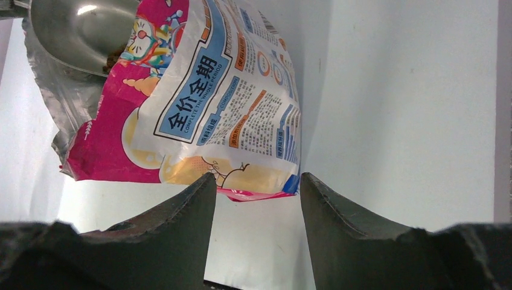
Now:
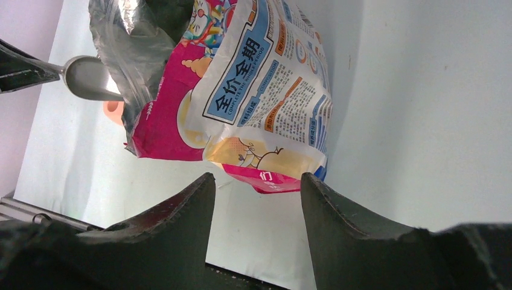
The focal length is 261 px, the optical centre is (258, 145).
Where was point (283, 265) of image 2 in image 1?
[259, 274]
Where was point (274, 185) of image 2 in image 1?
[245, 196]
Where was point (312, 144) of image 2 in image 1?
[280, 156]
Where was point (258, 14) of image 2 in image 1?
[213, 30]
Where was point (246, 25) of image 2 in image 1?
[199, 42]
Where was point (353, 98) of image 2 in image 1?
[324, 103]
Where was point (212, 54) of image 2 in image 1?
[159, 74]
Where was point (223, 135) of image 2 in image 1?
[182, 154]
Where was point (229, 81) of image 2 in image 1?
[182, 99]
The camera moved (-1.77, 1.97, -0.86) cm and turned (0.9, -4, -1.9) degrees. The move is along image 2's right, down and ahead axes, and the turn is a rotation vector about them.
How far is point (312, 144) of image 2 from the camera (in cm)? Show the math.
Match in image 1: (280, 156)
Lens distortion: small
With the camera's turn undone = (280, 156) rotated by (-0.9, 4, 1.9) degrees = (298, 161)
Disparity in y = 161 - 144 = 17 px
Pixels from centre = 161 - 145 = 16 px
Depth = (focal length × move down - pixels from centre × move ahead) / disparity = (261 × 1.97 - 16 × (-0.86)) / 17 = (514.17 - (-13.76)) / 17 = 527.93 / 17 = 31.1 cm
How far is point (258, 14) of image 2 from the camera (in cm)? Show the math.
Match in image 1: (213, 30)
Lens distortion: small
With the camera's turn undone = (213, 30) rotated by (-0.9, 4, 1.9) degrees = (235, 35)
Disparity in x = 235 - 258 = -23 px
Pixels from centre = 235 - 258 = -23 px
Depth = (focal length × move right - pixels from centre × move ahead) / disparity = (261 × (-1.77) - (-23) × (-0.86)) / (-23) = (-461.97 - 19.78) / (-23) = -481.75 / (-23) = 20.9 cm
